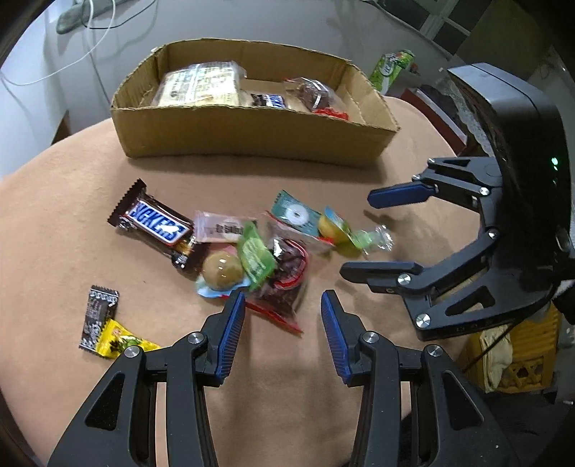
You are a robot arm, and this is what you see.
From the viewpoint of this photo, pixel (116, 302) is 4.7in away.
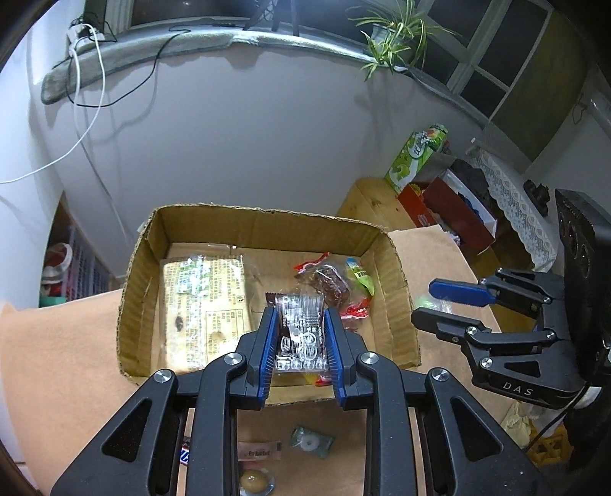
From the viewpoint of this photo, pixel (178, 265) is 7.8in away.
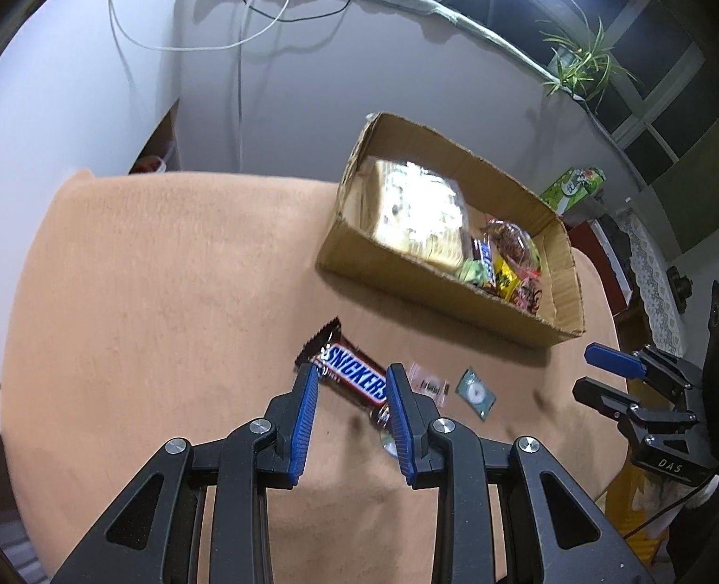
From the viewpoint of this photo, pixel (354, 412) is 7.1in away.
